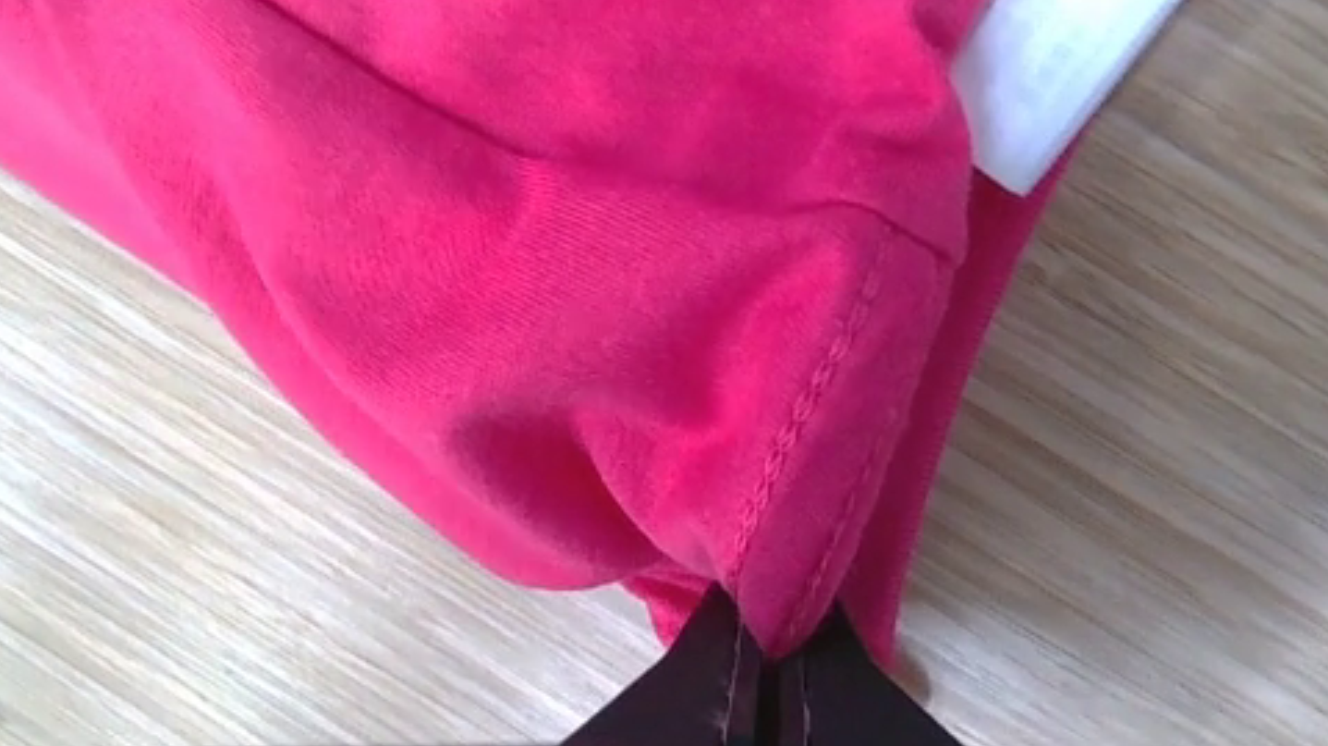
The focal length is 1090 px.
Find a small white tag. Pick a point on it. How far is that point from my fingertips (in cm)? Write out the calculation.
Where the fingertips would meet: at (774, 599), depth ≈ 14.9 cm
Small white tag: at (1077, 9), depth ≈ 11.7 cm
Forward = object depth - fingertip depth = 11.7 - 14.9 = -3.2 cm
Right of the fingertips ≈ 3.3 cm
Down from the fingertips ≈ -6.8 cm
Straight-line distance = √(forward² + right² + down²) = √((-3.2)² + 3.3² + (-6.8)²) = 8.2 cm
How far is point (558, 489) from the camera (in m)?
0.143
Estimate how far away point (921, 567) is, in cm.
15.1
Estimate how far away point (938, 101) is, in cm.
12.0
